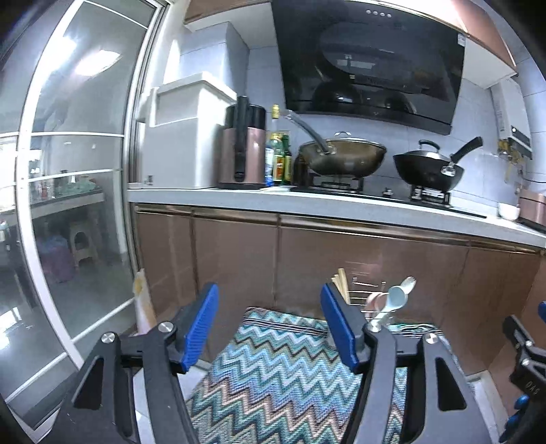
Is point (160, 146) out past 30 inches from the camera?
Answer: no
Estimate the distance from the camera to point (358, 119). A rough figure will do.
Answer: I'd estimate 35 inches.
Which is nearest the camera out of point (205, 383) and point (116, 222)?
Answer: Point (205, 383), I think.
Give an estimate of the distance between point (343, 176) and point (138, 192). A rough figure will do.
Answer: About 29 inches apart.
Work out how far point (138, 192) is from the camera's viewpoint. A rough figure will do.
Answer: Point (138, 192) sits about 24 inches away.
I'd like the distance from the camera to point (233, 326). A rough figure will do.
Answer: It's roughly 26 inches from the lens.
depth from camera for point (343, 176)
A rough figure will do.
Answer: Looks like 28 inches.
Measure point (358, 119) to point (205, 383), straight line. A rough figure will do.
Answer: About 46 inches, straight-line.
